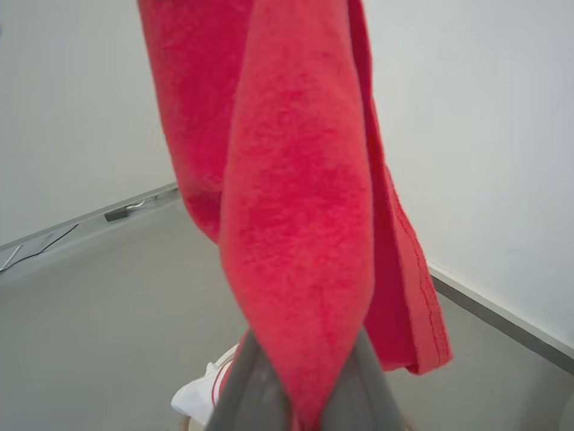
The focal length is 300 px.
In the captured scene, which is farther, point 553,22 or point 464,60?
point 464,60

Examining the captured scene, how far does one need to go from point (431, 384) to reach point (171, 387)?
47.2 cm

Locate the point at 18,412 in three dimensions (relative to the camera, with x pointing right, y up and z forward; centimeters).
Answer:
(-45.9, -33.4, 48.0)

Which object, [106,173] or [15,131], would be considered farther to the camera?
[106,173]

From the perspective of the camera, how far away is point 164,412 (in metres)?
0.479

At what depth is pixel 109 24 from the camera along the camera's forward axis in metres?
0.682

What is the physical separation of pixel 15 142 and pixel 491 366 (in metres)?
1.098

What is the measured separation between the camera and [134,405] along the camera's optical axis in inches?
19.25

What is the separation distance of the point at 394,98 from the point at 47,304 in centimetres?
85.8

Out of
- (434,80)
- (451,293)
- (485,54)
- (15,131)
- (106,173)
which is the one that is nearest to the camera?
(485,54)

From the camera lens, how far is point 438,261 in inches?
23.16

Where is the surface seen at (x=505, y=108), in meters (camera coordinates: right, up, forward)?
(0.324, 0.161, 0.403)

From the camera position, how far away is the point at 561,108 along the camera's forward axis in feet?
1.144

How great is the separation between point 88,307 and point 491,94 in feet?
2.865

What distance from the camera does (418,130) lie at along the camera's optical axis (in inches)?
20.58

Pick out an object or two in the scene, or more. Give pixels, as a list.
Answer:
- fabric (293, 209)

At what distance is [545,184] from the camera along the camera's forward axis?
0.391 m

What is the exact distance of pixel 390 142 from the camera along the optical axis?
0.577 m
